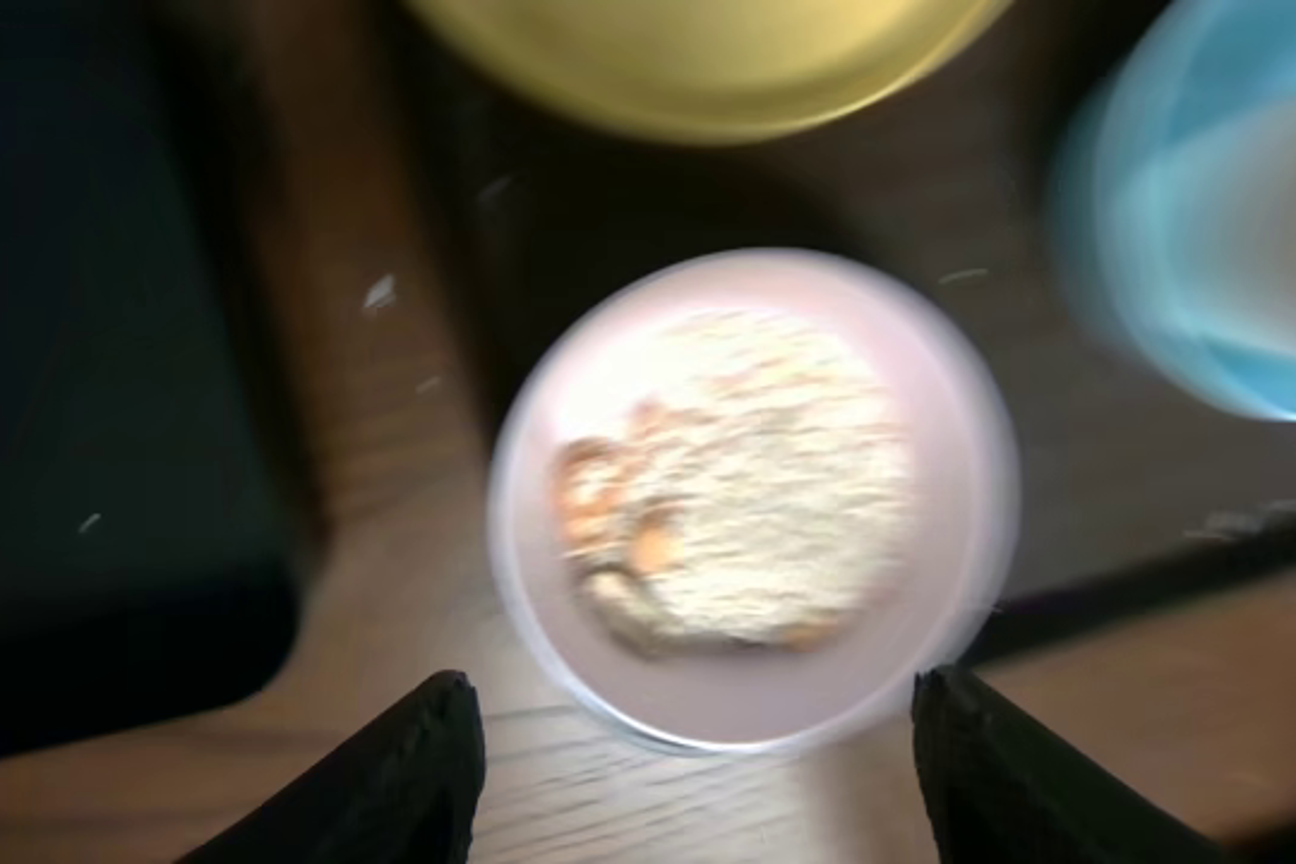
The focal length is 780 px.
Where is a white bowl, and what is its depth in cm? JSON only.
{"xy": [757, 699], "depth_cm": 20.8}
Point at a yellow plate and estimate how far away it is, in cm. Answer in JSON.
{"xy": [670, 70], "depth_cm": 20.7}
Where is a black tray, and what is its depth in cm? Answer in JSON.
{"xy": [1189, 495], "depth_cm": 24.9}
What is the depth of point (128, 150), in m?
0.195
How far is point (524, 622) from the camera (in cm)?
18.2
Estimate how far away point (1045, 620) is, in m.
0.248
